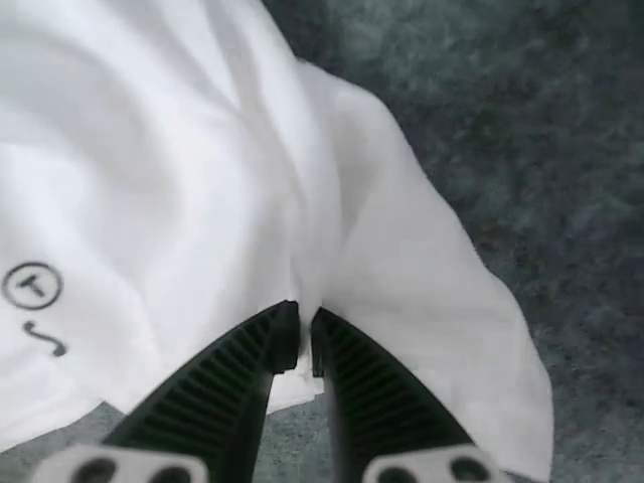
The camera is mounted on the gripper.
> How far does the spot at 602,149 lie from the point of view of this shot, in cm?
12
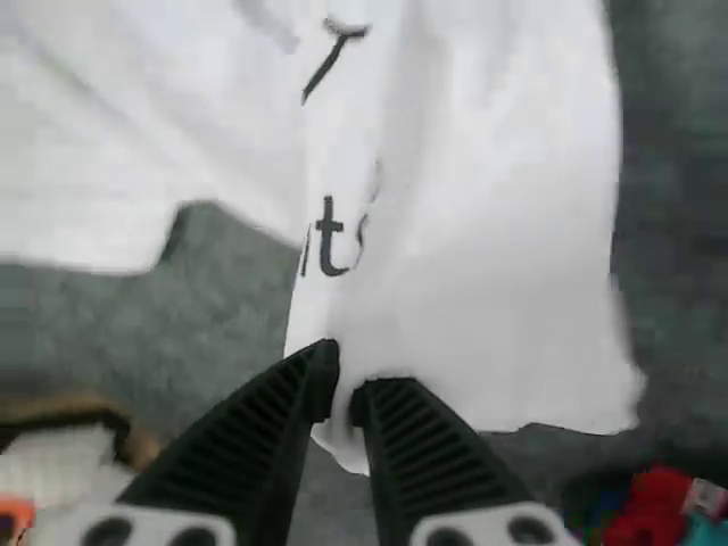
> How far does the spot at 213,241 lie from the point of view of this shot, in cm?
19
